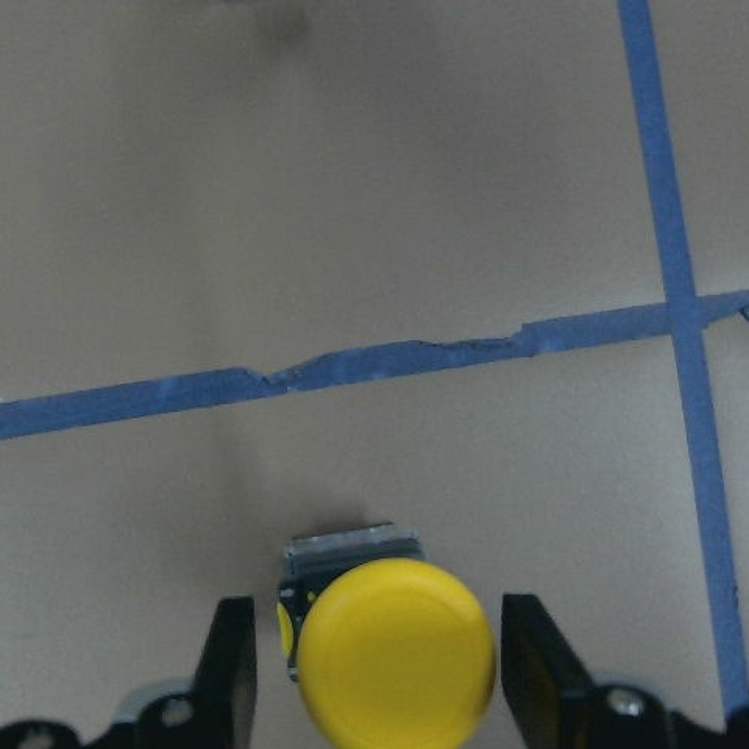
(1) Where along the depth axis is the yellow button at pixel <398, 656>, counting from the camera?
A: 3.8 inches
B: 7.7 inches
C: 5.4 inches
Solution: C: 5.4 inches
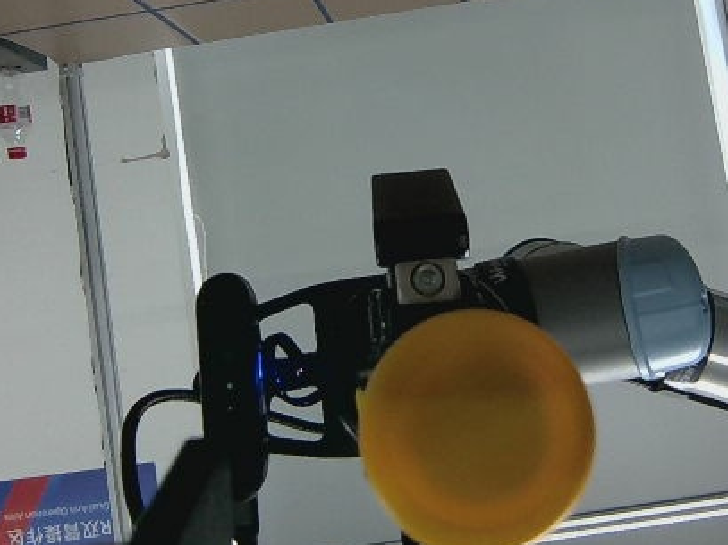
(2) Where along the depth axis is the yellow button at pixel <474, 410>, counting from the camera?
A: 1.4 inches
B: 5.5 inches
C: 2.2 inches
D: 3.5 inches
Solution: B: 5.5 inches
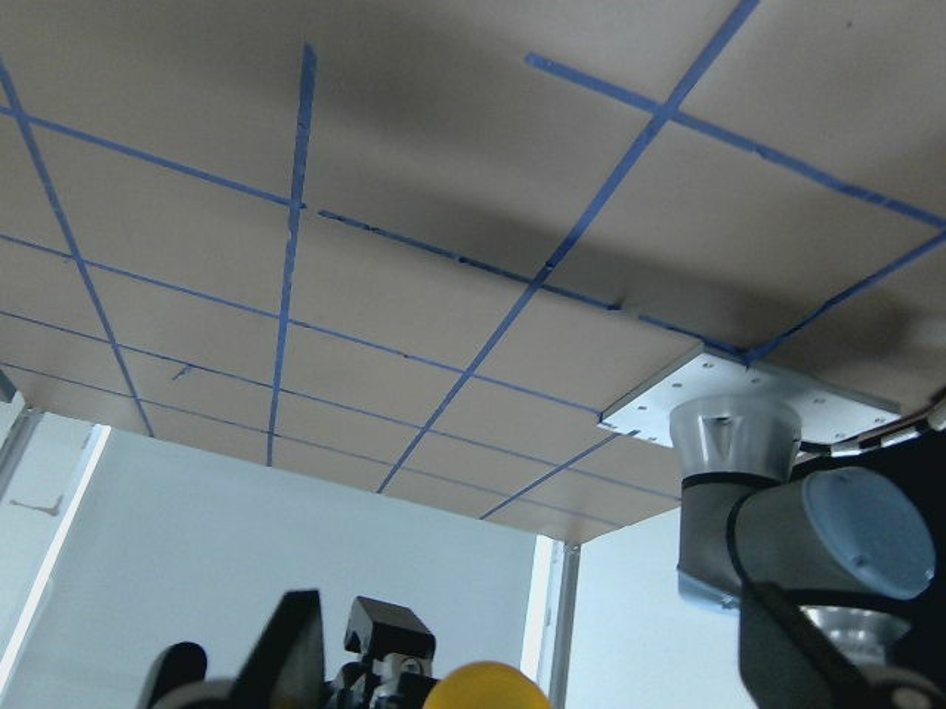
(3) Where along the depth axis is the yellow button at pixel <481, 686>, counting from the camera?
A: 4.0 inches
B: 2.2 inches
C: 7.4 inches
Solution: C: 7.4 inches
